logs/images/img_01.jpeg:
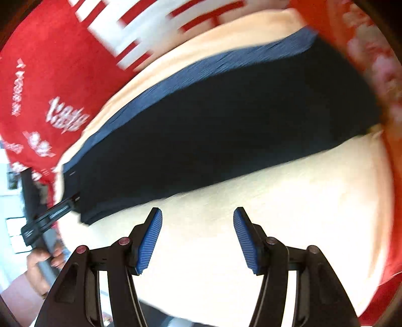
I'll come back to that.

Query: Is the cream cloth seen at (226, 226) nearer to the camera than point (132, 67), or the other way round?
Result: The cream cloth seen at (226, 226).
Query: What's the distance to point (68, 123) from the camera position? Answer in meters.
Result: Around 0.327 meters.
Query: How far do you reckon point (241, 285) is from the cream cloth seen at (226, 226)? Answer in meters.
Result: Around 0.081 meters.
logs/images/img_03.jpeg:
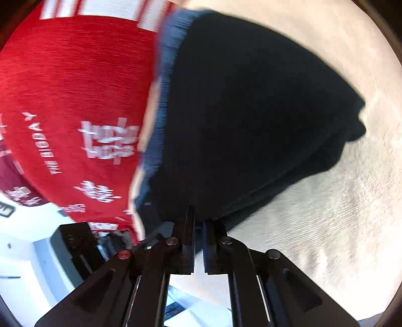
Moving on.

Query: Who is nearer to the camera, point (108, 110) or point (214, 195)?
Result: Point (214, 195).
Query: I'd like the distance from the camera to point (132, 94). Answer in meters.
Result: Around 0.247 meters.
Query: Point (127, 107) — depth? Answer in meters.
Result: Around 0.269 meters.
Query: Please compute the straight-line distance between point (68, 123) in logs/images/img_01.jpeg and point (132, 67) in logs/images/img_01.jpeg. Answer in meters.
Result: Around 0.293 meters.
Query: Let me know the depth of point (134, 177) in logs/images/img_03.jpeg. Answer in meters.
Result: Around 0.536 meters.
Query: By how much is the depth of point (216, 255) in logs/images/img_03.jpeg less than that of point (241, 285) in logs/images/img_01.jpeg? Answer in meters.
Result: 0.071 meters.
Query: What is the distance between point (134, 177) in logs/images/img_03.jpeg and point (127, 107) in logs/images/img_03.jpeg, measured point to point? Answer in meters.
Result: Around 0.319 meters.
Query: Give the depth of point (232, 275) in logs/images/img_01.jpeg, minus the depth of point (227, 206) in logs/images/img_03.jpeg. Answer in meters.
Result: 0.026 meters.
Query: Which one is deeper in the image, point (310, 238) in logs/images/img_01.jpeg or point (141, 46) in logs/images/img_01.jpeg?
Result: Point (141, 46) in logs/images/img_01.jpeg.
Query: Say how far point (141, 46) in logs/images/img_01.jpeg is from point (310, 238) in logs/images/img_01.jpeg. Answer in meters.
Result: Around 0.343 meters.
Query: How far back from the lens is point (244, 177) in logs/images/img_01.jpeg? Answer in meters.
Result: Around 0.156 meters.
